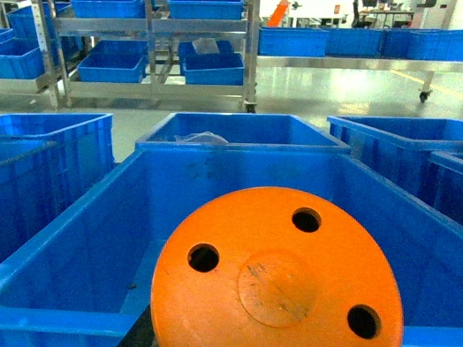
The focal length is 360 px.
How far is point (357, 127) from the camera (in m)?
0.782
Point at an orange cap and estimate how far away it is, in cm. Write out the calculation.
Location: (277, 305)
Edge pixels: (151, 305), (400, 305)
Apparent size = 400 - 151 = 249 px
Real size ~ 4.6 cm
Depth = focal length * real size / apparent size = 360 * 4.6 / 249 = 6.7 cm
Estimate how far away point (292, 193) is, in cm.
7.1
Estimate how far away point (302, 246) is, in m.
0.065
